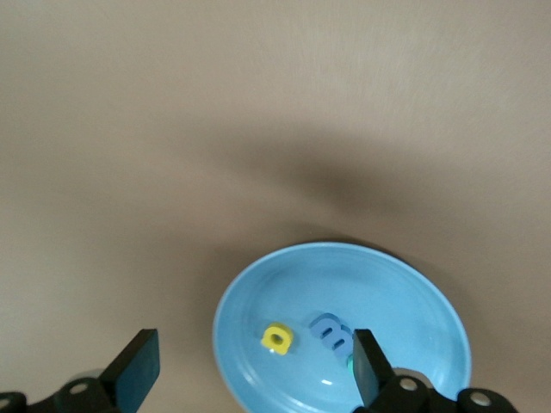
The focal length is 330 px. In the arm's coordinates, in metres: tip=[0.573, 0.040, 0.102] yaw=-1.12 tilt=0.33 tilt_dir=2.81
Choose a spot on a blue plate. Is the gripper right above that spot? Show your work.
Blue plate: at (299, 283)
Where the gripper would land: (292, 254)
Offset right in the image ~ 0.004 m
Offset up in the image ~ -0.029 m
Image right, in the arm's axes = (cos(yaw), sin(yaw)) = (cos(-1.12), sin(-1.12)) = (0.436, -0.900)
Image up, in the arm's axes = (-sin(yaw), cos(yaw)) = (0.900, 0.436)
Move = offset right * image right + offset up * image up = 0.004 * (0.436, -0.900) + (-0.029) * (0.900, 0.436) = (-0.024, -0.016) m
Target = tip + move = (0.573, 0.040) + (-0.024, -0.016) = (0.549, 0.024) m
Length of the move = sqrt((-0.024)**2 + (-0.016)**2) = 0.029 m
Lined up (within 0.02 m)? 0.029 >= 0.02, so no
